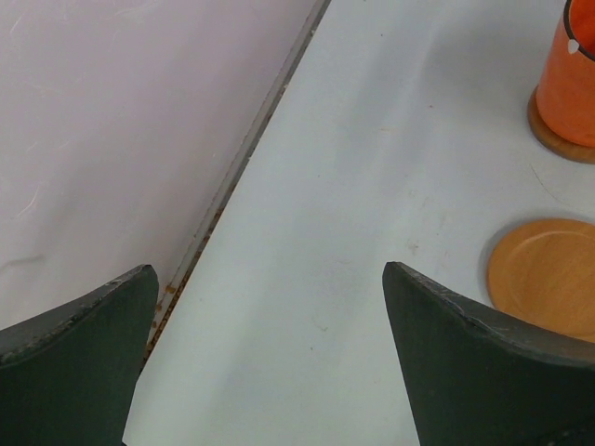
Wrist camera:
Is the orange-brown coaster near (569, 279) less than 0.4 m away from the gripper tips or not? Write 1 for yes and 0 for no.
1
